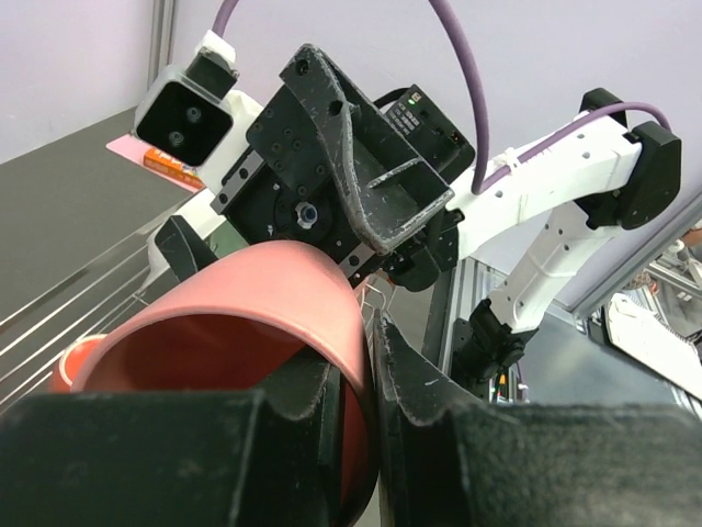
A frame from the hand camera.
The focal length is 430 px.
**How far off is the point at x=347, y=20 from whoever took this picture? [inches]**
28.9

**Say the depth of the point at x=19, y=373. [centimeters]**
44.6

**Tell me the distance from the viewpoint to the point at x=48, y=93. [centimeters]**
65.7

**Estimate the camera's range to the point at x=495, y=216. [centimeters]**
35.9

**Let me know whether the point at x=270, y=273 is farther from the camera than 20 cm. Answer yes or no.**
no

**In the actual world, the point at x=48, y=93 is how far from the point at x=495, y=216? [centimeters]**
70.2

